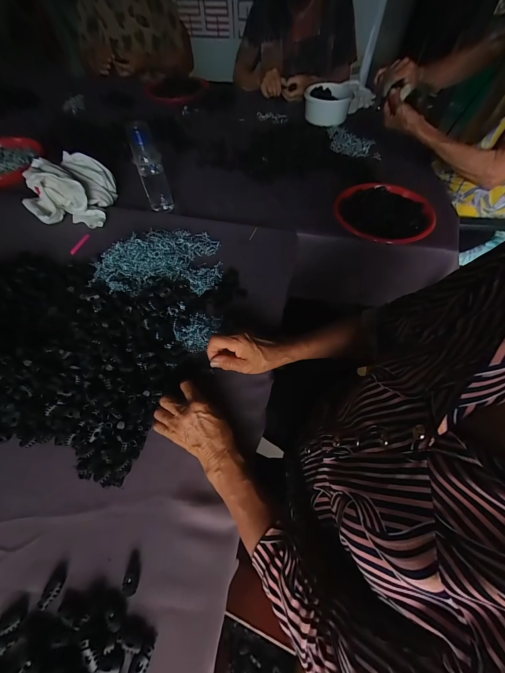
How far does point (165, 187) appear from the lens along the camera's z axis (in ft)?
2.256

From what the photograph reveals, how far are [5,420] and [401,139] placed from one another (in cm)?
118.3

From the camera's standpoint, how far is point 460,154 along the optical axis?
637 mm

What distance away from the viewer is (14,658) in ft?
0.891

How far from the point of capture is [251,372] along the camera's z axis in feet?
1.356

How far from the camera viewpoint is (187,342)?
1.521ft

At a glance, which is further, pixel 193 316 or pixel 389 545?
pixel 193 316

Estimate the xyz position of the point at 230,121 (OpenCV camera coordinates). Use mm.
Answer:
(-78, -767, 946)

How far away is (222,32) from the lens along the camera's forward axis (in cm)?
177.1

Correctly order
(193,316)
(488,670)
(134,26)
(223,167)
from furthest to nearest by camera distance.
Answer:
1. (134,26)
2. (223,167)
3. (193,316)
4. (488,670)

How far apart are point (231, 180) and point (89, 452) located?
77.8 centimetres

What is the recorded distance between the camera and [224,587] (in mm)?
305

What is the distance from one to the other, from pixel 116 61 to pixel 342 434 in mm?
1684

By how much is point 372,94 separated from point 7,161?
126.5cm

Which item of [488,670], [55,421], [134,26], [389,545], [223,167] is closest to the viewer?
[488,670]

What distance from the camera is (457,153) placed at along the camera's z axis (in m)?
0.639

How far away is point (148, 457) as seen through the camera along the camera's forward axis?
37.6cm

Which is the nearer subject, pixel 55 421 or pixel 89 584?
pixel 89 584

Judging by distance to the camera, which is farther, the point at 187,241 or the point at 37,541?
the point at 187,241

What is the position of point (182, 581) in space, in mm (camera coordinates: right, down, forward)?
(-82, 286, 310)

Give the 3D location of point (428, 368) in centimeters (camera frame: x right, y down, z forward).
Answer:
(15.5, 2.8, 23.4)

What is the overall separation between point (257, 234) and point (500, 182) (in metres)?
0.593

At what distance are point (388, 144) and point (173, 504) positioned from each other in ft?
3.595
